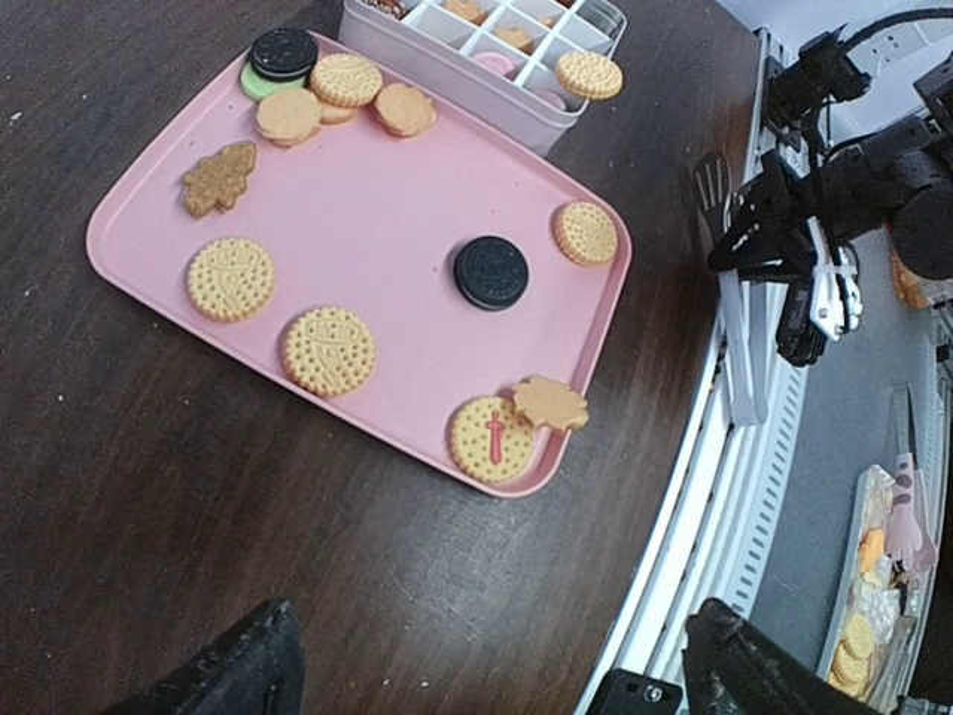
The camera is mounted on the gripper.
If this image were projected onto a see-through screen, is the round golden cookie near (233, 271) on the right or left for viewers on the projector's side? Left
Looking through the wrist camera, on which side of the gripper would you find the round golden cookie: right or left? Left
